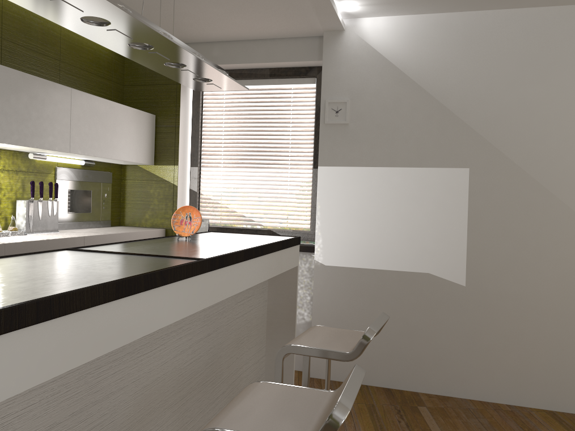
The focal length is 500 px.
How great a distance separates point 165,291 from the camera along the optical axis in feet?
5.48

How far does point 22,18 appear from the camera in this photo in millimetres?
3325

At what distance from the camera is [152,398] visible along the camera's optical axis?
2023 mm

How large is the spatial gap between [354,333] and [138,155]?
2509 mm

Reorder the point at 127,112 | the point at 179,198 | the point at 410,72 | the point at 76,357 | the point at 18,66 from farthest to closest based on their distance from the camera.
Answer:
the point at 179,198 → the point at 127,112 → the point at 410,72 → the point at 18,66 → the point at 76,357

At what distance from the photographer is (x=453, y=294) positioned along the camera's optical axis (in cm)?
361

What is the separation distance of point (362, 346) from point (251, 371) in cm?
129

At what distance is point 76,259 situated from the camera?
6.03ft

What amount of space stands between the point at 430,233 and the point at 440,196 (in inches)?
10.8

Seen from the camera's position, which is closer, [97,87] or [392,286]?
[392,286]

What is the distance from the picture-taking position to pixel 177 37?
13.4 ft

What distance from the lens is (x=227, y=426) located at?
4.60 feet

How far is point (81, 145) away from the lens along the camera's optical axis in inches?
135

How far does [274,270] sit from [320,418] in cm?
144

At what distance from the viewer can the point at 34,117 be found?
9.94ft

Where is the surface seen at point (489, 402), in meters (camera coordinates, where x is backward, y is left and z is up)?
(-3.55, -1.42, -1.32)

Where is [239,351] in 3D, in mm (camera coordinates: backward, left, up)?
(-2955, 282, -800)

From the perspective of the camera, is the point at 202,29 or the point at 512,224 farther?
the point at 202,29

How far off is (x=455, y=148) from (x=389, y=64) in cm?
79

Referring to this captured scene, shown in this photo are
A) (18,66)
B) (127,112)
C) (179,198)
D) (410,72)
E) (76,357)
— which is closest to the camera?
(76,357)

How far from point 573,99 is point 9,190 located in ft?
12.4

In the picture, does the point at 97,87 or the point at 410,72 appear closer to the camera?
the point at 410,72

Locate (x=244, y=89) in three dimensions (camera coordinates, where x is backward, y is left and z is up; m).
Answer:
(-2.81, 0.24, 0.71)
